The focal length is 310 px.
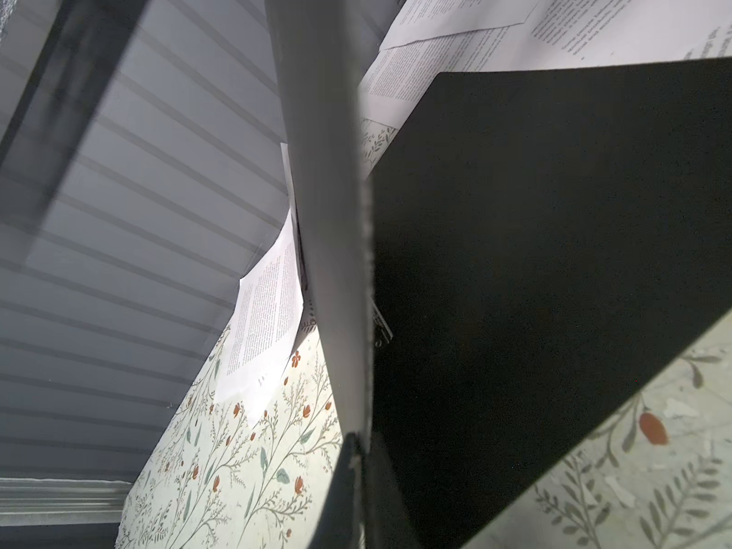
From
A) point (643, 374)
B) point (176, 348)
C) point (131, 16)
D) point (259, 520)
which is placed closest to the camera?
point (643, 374)

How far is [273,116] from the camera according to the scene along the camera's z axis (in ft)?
1.581

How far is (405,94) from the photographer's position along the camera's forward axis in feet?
1.219

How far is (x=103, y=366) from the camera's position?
1.689 ft

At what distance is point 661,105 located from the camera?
16.1cm

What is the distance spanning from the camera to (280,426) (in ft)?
0.989

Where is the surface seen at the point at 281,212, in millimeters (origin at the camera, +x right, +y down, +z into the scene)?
(-151, -102, 547)

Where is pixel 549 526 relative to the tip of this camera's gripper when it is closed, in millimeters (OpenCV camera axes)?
(81, 49, 38)

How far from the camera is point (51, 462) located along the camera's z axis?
0.537 metres

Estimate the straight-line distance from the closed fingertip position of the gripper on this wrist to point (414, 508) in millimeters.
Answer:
107

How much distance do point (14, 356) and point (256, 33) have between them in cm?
57.3

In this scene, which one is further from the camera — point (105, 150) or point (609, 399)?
point (105, 150)

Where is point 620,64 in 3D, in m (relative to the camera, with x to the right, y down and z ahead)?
(0.153, -0.118, 0.188)

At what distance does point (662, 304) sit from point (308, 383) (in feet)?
0.849

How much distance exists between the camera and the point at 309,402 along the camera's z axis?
0.920 feet

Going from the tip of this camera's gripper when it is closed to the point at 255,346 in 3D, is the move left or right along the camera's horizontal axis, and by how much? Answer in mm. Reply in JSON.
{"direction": "left", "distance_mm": 147}

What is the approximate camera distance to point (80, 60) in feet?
1.209

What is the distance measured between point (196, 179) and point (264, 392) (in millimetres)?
322

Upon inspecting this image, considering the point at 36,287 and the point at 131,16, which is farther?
the point at 36,287

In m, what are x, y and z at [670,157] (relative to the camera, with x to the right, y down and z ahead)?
(0.145, -0.052, 0.149)

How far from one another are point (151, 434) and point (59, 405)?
6.29 inches

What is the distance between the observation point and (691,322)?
0.406ft

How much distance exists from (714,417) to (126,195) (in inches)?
23.38

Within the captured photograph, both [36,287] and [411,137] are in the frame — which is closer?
[411,137]

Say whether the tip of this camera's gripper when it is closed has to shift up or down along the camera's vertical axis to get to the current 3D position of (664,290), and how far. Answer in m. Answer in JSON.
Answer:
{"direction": "up", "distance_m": 0.045}

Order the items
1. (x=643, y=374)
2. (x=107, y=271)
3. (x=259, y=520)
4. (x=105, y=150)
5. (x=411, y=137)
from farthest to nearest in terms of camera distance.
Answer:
(x=107, y=271)
(x=105, y=150)
(x=411, y=137)
(x=259, y=520)
(x=643, y=374)

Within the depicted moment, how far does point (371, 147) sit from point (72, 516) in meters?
0.794
